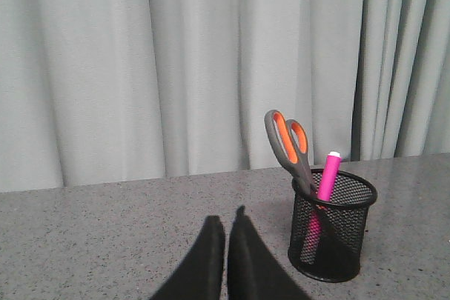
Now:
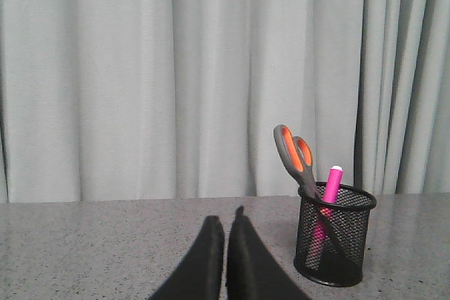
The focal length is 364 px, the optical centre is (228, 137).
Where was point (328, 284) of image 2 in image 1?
[323, 280]
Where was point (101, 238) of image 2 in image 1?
[85, 235]
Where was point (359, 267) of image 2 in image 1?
[357, 260]
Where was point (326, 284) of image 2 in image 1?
[322, 280]
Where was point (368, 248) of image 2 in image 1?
[366, 230]
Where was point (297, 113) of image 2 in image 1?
[291, 81]
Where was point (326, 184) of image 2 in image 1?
[323, 171]
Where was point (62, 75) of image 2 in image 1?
[26, 54]
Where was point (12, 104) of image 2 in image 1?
out of view
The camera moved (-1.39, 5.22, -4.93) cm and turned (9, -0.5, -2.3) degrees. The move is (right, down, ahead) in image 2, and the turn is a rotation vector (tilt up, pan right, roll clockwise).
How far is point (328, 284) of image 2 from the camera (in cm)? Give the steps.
Same point in image 1: (323, 280)
Lens distortion: small
Without the rotation = (323, 280) rotated by (-9, 0.5, 2.3) degrees = (327, 356)
Shift in y = 356 - 284 = 72 px
Pixels from centre = 356 - 137 = 219 px
Depth = (focal length · move down - pixels from centre · move ahead) / shift = (364 · 5.22 - 219 · (-4.93)) / 72 = (1900.08 - (-1079.67)) / 72 = 2979.75 / 72 = 41.4 cm
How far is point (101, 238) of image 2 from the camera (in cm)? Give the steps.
Same point in image 1: (85, 235)
Lens distortion: small
Without the rotation = (85, 235) rotated by (-9, 0.5, 2.3) degrees = (76, 293)
Shift in y = 293 - 238 = 55 px
Pixels from centre = 293 - 137 = 156 px
Depth = (focal length · move down - pixels from centre · move ahead) / shift = (364 · 5.22 - 156 · (-4.93)) / 55 = (1900.08 - (-769.08)) / 55 = 2669.16 / 55 = 48.5 cm
